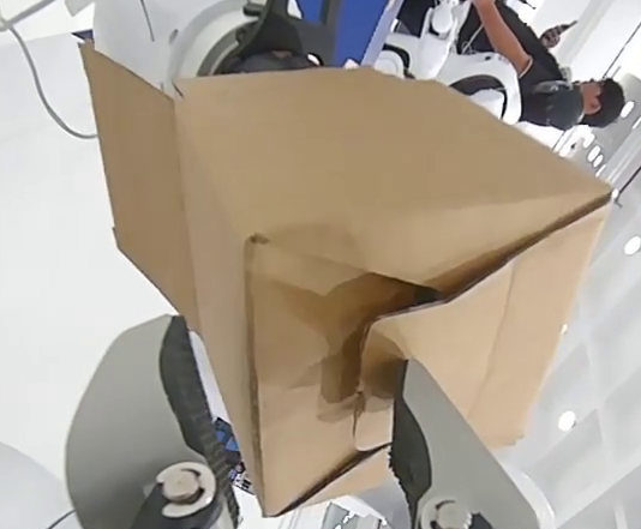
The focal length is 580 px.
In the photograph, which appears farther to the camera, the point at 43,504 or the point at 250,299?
the point at 43,504

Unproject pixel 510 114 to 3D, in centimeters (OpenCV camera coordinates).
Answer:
(75.8, -59.3, 237.4)

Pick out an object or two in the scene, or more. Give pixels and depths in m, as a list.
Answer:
- carton (357,234): 0.111 m

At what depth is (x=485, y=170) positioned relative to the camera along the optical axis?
0.13m

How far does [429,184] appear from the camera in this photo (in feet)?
0.40

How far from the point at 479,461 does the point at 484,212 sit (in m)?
0.05

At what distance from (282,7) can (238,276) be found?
0.18 metres

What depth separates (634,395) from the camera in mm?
6175

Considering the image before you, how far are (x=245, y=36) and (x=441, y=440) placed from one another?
0.22 m

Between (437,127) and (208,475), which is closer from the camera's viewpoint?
(208,475)

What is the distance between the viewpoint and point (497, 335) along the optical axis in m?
0.14

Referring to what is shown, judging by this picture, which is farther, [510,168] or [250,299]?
[510,168]

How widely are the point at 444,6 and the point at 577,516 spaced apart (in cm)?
592.9

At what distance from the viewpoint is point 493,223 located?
0.391 ft

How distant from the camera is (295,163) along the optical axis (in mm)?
130

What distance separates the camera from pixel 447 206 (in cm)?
11.6

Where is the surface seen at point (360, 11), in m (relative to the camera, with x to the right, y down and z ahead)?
(0.074, -0.444, 1.109)

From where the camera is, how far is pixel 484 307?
0.419ft
